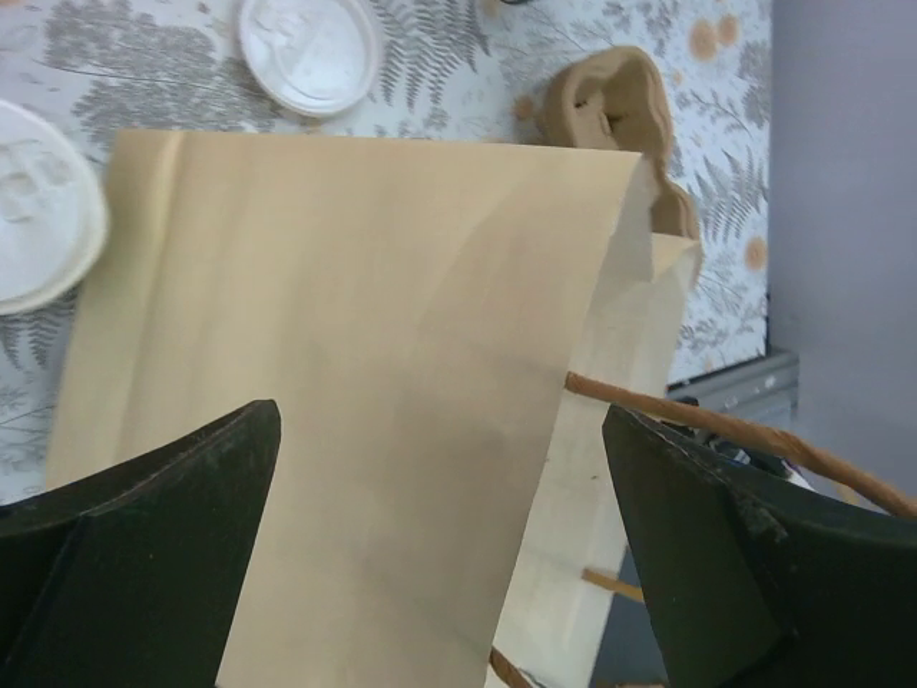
Q1. Annotating this image, I draw a line starting at the gripper and ending at the white lid near column 313, row 50. Does it head left or right?
A1. Left.

Q2. To swap the white lid near column 313, row 50 and the brown pulp cup carrier near column 606, row 103, which way should someone at the camera slide the brown pulp cup carrier near column 606, row 103, left or right?
A2. Left.

